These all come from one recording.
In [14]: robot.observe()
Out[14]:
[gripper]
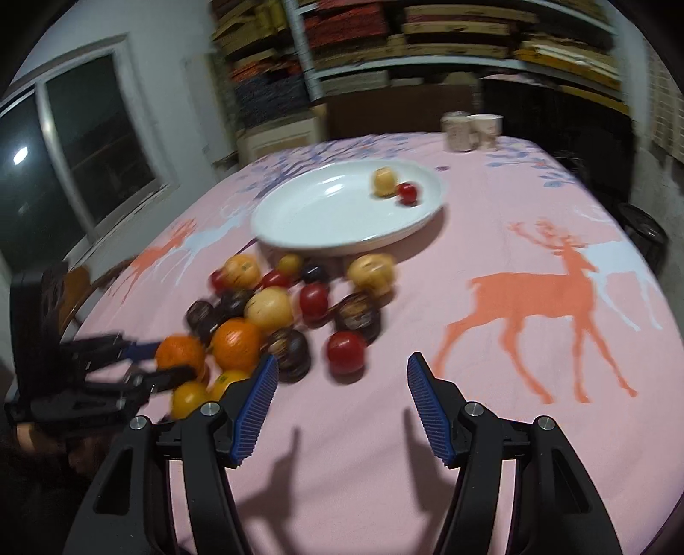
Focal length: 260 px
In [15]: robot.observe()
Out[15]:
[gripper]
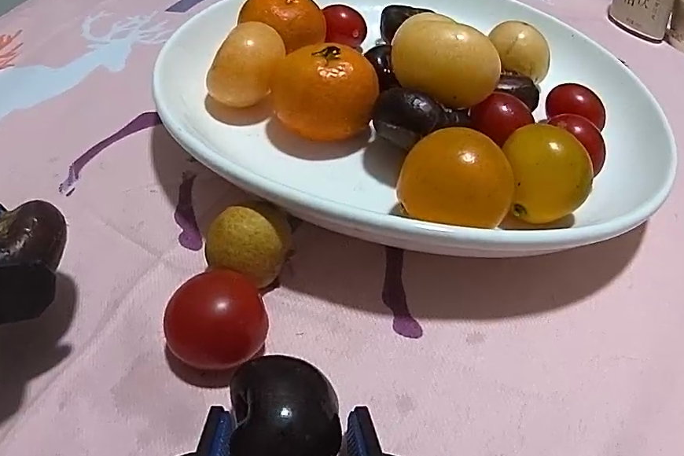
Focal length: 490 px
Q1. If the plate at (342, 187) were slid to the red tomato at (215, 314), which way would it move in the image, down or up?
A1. down

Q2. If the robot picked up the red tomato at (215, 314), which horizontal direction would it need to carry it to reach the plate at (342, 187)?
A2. right

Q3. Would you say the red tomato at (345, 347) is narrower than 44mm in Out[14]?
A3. yep

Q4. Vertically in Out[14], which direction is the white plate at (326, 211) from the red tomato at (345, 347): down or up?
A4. up

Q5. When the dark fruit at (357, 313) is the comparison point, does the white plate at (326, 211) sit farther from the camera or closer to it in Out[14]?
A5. farther

